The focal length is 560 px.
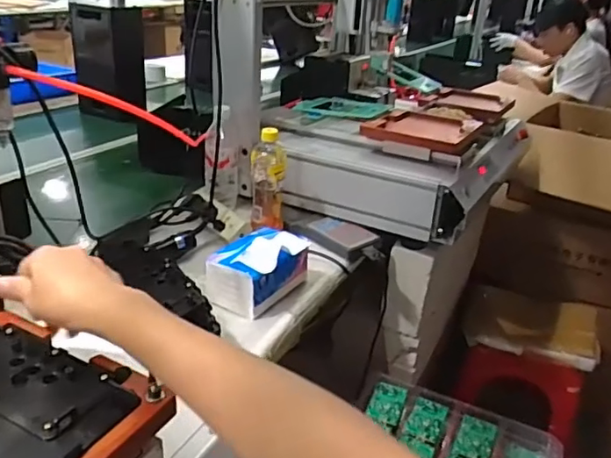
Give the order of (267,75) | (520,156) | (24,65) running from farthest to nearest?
(267,75) → (520,156) → (24,65)

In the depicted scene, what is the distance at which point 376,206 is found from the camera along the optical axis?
108.1 cm

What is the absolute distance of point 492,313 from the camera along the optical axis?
4.484 ft

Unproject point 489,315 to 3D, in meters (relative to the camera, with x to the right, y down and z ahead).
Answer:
(0.448, 0.211, 1.370)

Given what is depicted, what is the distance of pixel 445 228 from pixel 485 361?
0.523 metres

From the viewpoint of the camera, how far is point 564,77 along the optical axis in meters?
2.035

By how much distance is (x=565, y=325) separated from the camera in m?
1.346

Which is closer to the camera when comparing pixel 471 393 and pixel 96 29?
pixel 471 393

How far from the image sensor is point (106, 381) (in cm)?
42.7

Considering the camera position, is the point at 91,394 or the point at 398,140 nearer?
the point at 91,394

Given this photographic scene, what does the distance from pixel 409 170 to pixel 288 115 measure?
35.4cm

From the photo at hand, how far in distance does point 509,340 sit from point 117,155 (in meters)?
1.058

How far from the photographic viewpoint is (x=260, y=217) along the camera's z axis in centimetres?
106.3

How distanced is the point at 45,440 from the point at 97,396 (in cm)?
4.5

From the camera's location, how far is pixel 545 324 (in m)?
1.383

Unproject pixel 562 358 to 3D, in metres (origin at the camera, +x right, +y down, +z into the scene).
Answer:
(0.560, 0.283, 1.227)

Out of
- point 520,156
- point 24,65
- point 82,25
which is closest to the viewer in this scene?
point 24,65

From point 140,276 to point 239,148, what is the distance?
47.0cm

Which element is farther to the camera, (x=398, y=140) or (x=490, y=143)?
(x=490, y=143)

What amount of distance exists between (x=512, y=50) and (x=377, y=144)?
6.151 feet

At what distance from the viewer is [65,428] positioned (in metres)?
0.386

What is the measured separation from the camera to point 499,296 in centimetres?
135.0

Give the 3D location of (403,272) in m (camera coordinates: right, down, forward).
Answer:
(0.192, 0.085, 1.102)
